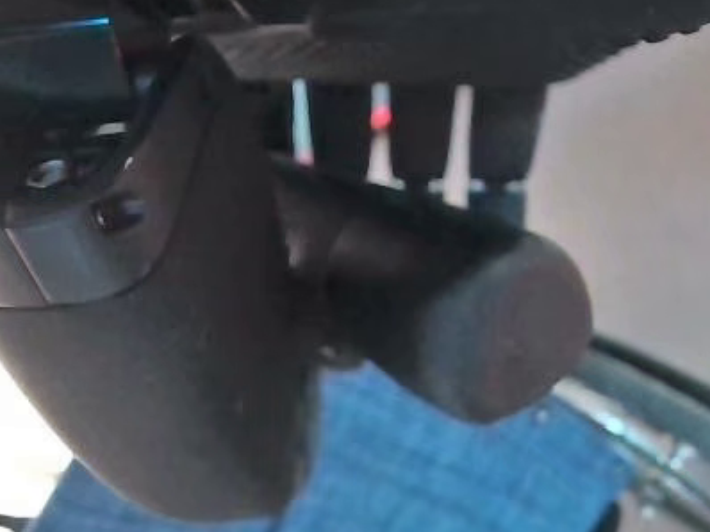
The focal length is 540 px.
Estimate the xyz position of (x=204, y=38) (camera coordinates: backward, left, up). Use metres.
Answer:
(-0.065, 0.018, 0.028)

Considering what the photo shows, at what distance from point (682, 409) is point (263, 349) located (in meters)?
0.12

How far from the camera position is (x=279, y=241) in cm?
7.9

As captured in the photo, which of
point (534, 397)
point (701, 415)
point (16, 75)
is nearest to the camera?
point (16, 75)

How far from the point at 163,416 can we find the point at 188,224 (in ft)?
0.09

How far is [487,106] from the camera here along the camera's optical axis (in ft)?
0.30

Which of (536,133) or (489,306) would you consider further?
(536,133)

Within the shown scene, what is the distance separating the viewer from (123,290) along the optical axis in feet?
0.19

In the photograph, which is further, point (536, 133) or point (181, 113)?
point (536, 133)

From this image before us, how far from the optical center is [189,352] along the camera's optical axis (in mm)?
67

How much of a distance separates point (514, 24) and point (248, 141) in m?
0.04

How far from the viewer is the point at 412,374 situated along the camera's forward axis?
0.260 ft

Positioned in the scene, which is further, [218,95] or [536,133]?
[536,133]

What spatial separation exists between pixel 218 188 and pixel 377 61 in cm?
2.6

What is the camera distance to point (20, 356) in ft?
0.21

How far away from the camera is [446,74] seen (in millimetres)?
71

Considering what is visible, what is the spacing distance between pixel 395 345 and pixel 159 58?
0.05 meters

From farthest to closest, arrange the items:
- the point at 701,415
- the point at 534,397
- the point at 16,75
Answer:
1. the point at 701,415
2. the point at 534,397
3. the point at 16,75

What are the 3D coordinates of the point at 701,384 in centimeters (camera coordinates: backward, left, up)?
(-14.7, -9.4, -3.2)

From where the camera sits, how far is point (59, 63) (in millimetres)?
57

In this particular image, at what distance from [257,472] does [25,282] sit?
44mm

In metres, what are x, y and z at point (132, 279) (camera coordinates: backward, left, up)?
(-0.059, 0.024, -0.001)

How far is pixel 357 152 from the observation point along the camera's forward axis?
10.7 centimetres
